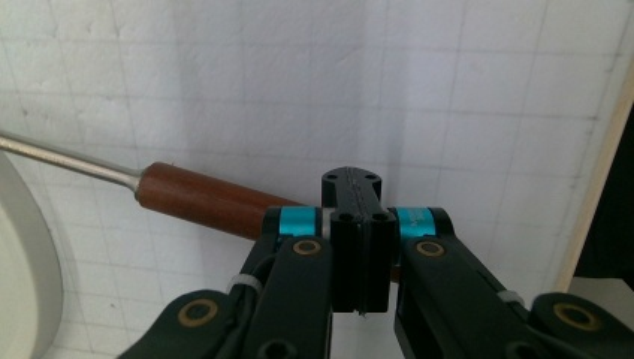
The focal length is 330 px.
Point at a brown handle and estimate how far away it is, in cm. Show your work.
Position in the image: (181, 193)
Opposite edges: (209, 226), (222, 181)
Size in the image = √((222 - 209)² + (226 - 181)²) = 47 px
Real size ≈ 1.7 cm
Distance = focal length · real size / size in the image = 330 · 1.7 / 47 = 11.9 cm
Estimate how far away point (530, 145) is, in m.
0.111
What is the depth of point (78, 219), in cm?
14.6
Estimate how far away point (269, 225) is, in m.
0.073
